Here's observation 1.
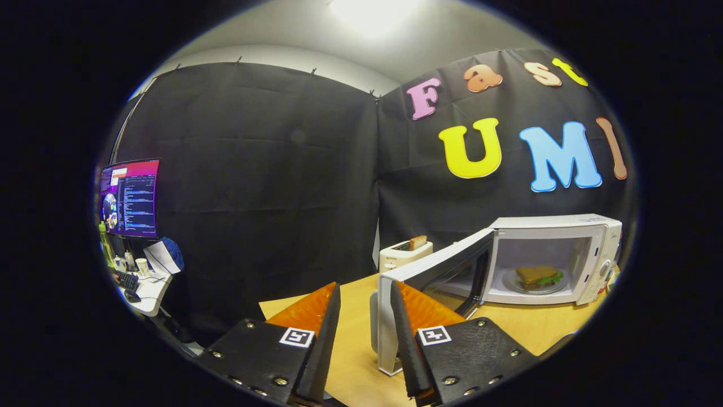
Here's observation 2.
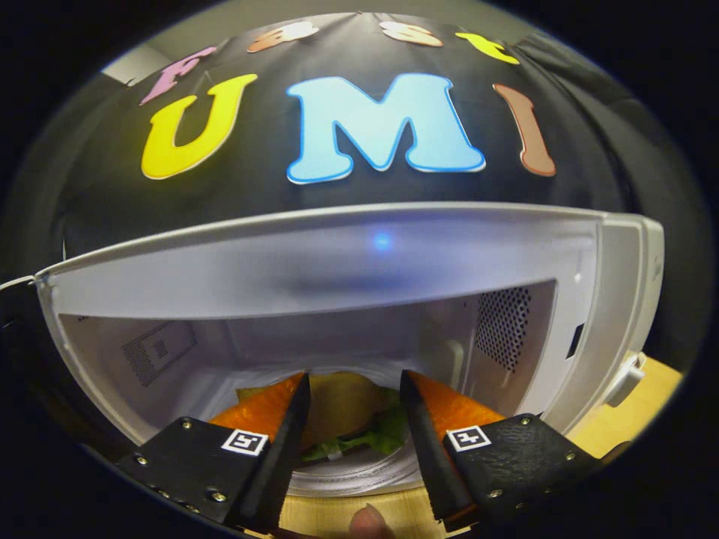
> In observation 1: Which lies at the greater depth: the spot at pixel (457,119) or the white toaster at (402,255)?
the spot at pixel (457,119)
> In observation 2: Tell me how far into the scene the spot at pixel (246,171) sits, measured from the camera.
15 inches
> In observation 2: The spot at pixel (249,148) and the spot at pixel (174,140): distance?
9 inches
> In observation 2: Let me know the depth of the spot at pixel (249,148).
14 inches
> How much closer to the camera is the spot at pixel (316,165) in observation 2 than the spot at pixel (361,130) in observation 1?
28 inches
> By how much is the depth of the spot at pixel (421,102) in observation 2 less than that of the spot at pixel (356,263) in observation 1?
26 inches
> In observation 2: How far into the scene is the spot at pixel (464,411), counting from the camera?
3 inches
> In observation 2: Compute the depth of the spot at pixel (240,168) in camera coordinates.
15 inches
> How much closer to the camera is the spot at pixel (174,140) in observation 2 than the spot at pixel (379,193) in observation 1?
30 inches
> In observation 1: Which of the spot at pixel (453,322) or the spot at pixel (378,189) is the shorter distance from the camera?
the spot at pixel (453,322)
